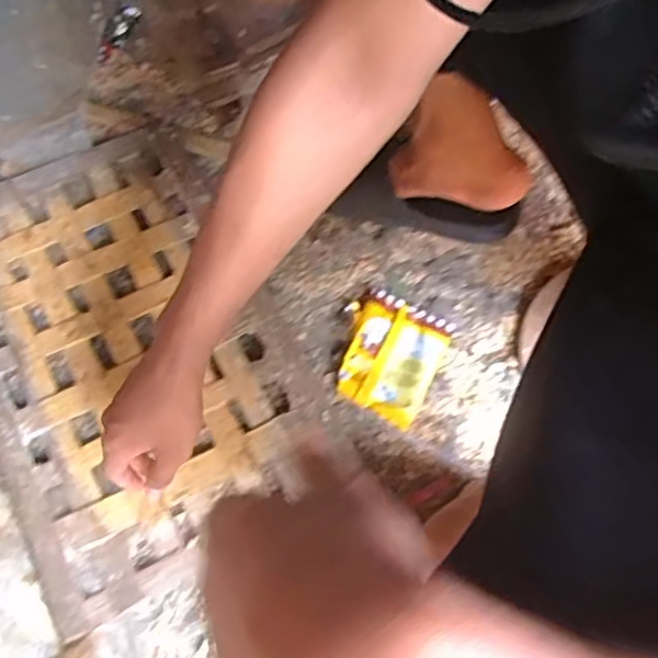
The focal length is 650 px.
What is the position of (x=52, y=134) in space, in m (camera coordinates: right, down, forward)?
(-0.343, -0.241, 0.787)

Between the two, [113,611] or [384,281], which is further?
[384,281]

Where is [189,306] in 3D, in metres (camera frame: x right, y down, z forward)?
(-0.095, -0.015, 0.437)

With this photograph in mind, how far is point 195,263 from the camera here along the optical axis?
0.43 meters

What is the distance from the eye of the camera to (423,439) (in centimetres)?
71.2

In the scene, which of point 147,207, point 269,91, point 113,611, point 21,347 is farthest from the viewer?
point 147,207

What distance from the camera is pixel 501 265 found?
83.1 cm

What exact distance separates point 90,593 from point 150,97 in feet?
2.06

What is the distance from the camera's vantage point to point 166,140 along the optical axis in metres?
0.81

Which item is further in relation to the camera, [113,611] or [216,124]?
[216,124]

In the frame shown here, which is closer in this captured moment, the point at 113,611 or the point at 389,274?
the point at 113,611

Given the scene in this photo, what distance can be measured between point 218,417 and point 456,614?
565 millimetres

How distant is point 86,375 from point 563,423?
0.50 metres

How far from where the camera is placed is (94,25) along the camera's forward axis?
2.959 feet

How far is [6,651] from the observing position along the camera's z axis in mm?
552

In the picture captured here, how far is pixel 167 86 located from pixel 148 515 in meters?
0.57

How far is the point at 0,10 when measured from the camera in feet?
2.98

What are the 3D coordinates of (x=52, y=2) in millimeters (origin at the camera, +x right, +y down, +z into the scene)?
(-388, -456, 895)

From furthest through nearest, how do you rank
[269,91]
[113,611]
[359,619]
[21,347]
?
1. [21,347]
2. [113,611]
3. [269,91]
4. [359,619]

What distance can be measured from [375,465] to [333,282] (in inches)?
8.94

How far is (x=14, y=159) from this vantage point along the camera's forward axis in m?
0.78

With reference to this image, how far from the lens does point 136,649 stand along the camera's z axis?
1.906 ft

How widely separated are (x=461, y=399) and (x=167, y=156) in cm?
46.3
